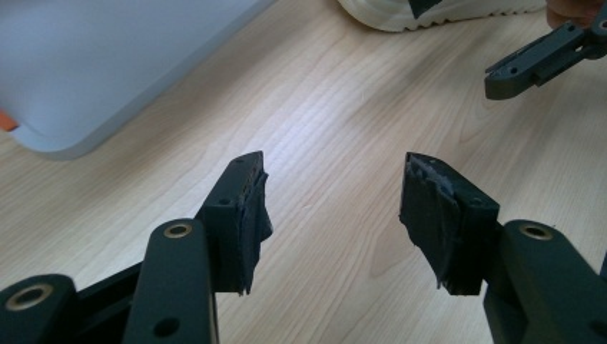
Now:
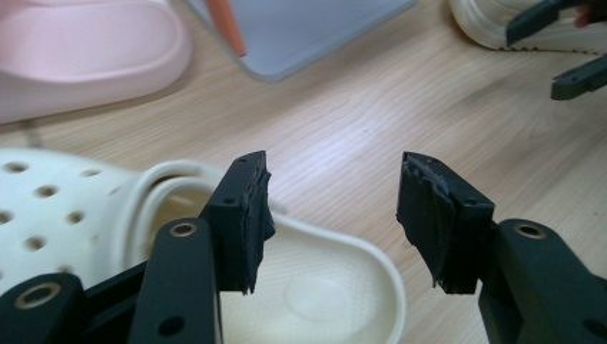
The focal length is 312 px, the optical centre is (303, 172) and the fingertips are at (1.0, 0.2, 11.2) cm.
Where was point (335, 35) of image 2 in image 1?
[170, 60]
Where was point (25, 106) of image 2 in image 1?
out of view
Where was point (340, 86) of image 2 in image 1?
[189, 135]
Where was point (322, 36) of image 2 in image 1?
[150, 66]
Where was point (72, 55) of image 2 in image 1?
out of view
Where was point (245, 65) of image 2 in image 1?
[19, 142]
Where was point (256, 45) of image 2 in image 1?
[40, 107]
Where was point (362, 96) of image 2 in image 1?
[225, 142]
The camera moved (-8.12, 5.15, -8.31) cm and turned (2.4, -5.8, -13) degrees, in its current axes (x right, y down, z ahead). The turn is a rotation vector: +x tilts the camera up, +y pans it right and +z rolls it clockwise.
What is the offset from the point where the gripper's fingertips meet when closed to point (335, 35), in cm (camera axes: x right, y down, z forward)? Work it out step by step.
Same point in image 1: (170, 60)
Lens distortion: small
Without the rotation = (170, 60) rotated by (-2.4, 5.8, 13) degrees = (233, 56)
Parallax in x = 233 - 335 = -102 px
Pixels from centre = 233 - 303 = -70 px
Depth = (focal length * move right - pixels from centre * move ahead) / parallax = (312 * (-8.12) - (-70) * (-8.31)) / (-102) = (-2533.44 - 581.7) / (-102) = -3115.14 / (-102) = 30.5 cm
Right of the camera = (x - centre x) * depth / focal length = (335 - 303) * 30.5 / 312 = 3.1 cm
Down from the camera = (y - centre y) * depth / focal length = (35 - 172) * 30.5 / 312 = -13.4 cm
From the fingertips = (right, down, depth) - fingertips = (3.1, -13.4, 30.5) - (1.0, 0.2, 11.2) = (2.1, -13.6, 19.3) cm
If I closed now, would that point be between the fingertips? no
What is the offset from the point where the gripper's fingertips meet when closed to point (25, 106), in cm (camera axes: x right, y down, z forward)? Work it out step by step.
Same point in image 1: out of view, so can't triangulate
Depth by eye: about 21.8 cm
Right of the camera: about -19.7 cm
Down from the camera: about -4.6 cm
From the fingertips = (right, down, depth) - fingertips = (-19.7, -4.6, 21.8) - (1.0, 0.2, 11.2) = (-20.7, -4.8, 10.6) cm
If I closed now, would that point be between the fingertips? no
